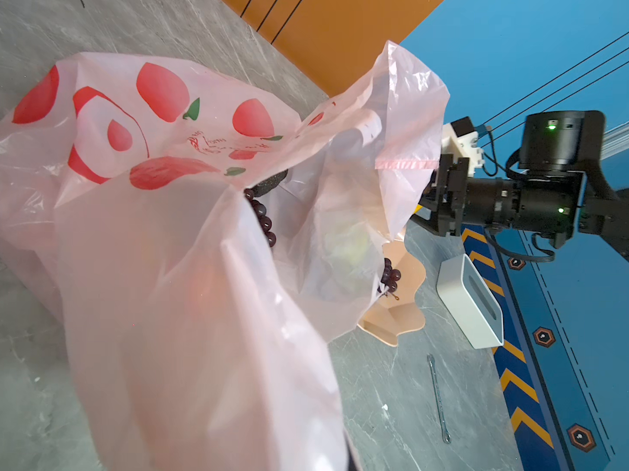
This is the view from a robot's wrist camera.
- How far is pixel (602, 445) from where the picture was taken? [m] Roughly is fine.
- 0.62 m
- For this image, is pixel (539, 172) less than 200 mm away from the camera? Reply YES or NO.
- NO
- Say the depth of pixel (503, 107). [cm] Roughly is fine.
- 72 cm
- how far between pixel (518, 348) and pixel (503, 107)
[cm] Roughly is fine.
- 59 cm
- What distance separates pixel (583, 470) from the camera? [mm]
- 629 mm
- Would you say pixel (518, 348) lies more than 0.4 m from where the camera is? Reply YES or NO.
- YES
